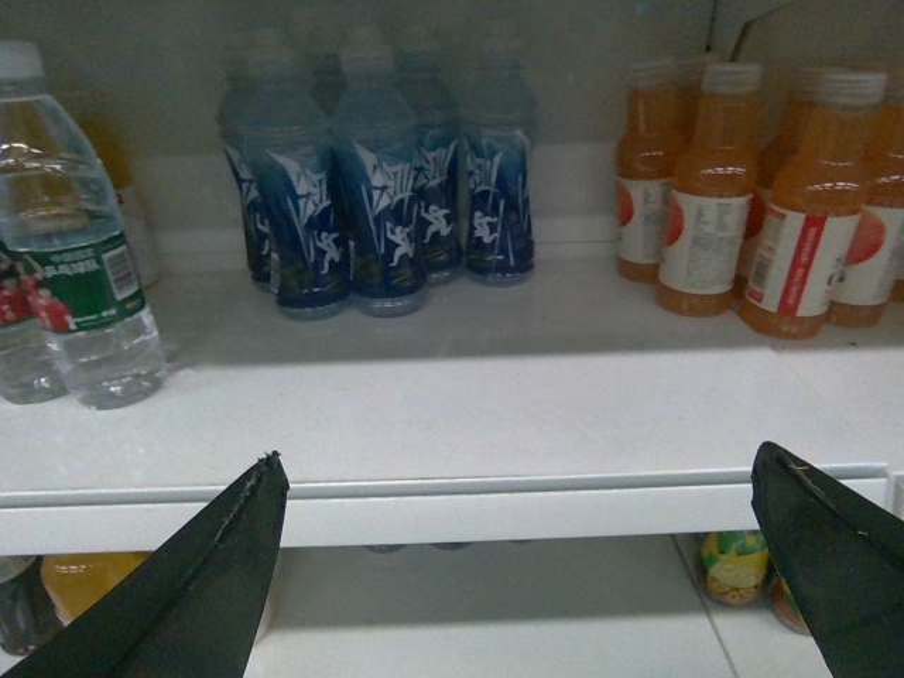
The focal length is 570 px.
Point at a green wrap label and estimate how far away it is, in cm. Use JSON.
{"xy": [78, 253], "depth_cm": 33.4}
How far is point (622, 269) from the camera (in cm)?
55.6
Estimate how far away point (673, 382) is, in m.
0.403
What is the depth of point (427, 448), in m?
0.344
